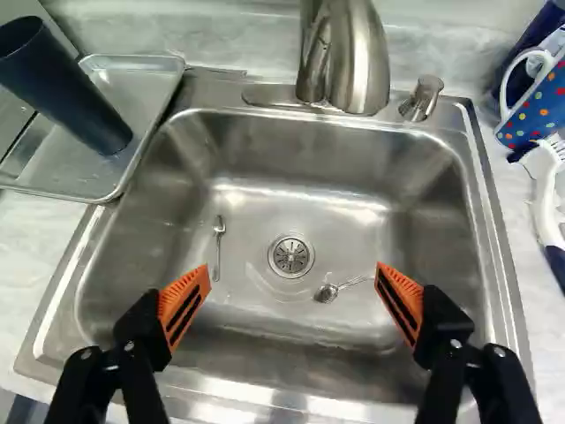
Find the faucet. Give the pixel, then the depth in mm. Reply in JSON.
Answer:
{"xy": [357, 53], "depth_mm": 154}

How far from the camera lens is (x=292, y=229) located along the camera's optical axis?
534 millimetres

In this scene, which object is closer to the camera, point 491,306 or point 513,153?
point 491,306

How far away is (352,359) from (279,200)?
0.379m

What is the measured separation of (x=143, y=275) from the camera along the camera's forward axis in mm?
383

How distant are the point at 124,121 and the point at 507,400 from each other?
1.716 ft

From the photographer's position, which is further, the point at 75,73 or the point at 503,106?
the point at 503,106

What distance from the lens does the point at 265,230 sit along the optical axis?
1.746 feet

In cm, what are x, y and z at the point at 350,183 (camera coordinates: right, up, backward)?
(14.7, 9.0, -51.6)

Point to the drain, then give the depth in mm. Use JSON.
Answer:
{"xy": [290, 255], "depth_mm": 514}

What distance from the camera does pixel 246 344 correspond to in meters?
0.386

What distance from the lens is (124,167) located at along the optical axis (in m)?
0.345

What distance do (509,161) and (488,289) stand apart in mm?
234

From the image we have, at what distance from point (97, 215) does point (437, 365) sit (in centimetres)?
42.9

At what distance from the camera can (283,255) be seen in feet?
1.687

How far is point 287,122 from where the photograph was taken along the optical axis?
1.308 ft

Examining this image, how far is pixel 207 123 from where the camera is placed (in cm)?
42.1

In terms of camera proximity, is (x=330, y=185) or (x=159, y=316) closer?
(x=159, y=316)

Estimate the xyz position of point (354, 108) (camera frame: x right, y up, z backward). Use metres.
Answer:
(0.049, 0.086, -0.162)
